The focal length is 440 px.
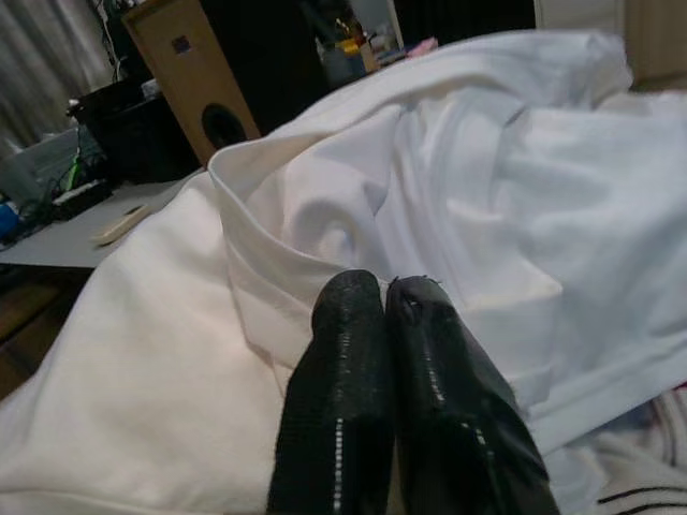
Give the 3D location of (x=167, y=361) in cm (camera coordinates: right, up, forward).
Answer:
(-5.1, -2.9, 12.7)

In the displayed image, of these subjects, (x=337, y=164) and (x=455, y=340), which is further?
(x=337, y=164)

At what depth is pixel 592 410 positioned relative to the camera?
13.4 cm

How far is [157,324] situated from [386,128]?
9.7 cm

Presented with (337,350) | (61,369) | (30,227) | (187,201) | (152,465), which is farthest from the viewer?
(30,227)

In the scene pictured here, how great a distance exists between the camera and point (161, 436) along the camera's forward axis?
0.359ft

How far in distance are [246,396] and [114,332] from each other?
54mm

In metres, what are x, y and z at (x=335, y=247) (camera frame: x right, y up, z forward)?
(-0.002, 0.004, 0.124)

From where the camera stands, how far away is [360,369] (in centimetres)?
6.5

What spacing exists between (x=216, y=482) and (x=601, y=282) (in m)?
0.117

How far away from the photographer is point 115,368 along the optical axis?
12.6cm

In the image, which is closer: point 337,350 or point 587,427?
point 337,350

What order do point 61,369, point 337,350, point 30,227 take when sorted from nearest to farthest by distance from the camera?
point 337,350, point 61,369, point 30,227

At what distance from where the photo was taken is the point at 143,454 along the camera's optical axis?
0.108 metres

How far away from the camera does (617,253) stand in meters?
0.129

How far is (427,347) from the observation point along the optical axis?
69 millimetres

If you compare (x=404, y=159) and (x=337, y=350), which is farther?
(x=404, y=159)

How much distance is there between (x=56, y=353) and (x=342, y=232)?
0.101 metres

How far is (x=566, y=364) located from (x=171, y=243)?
0.144 metres

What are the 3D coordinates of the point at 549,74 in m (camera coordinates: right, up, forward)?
(0.086, 0.078, 0.178)

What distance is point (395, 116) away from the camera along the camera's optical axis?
5.79 inches

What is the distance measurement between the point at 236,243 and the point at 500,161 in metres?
0.089

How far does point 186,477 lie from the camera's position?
103mm
